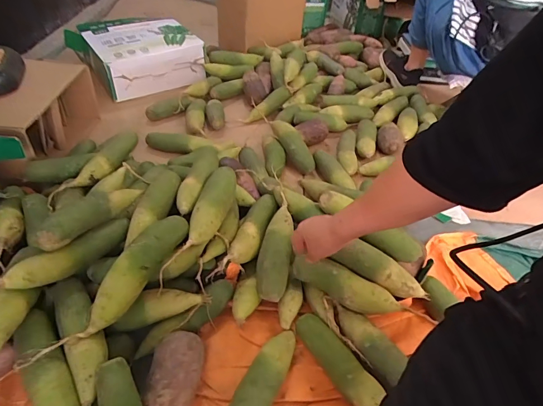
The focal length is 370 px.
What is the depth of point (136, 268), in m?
0.56
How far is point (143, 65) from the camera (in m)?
1.26
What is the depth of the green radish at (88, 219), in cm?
63.5
